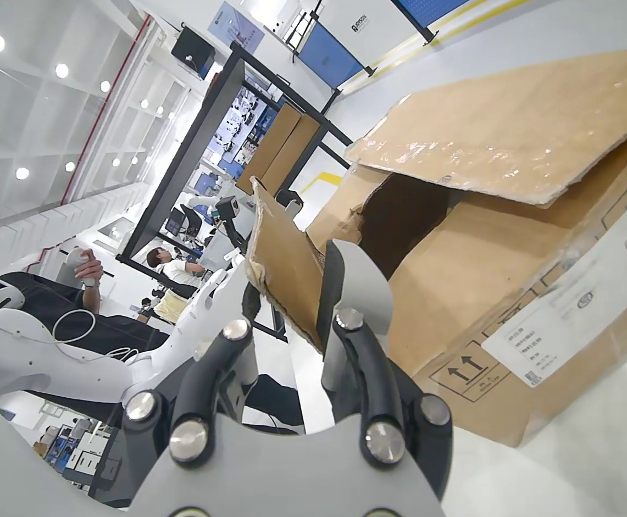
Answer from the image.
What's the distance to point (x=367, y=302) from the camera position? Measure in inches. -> 4 in
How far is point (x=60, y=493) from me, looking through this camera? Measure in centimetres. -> 32 cm
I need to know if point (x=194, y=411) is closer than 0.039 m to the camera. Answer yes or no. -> No
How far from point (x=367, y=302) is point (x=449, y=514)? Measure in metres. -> 0.27 m
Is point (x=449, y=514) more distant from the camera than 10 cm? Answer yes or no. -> Yes
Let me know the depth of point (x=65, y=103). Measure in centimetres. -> 342 cm
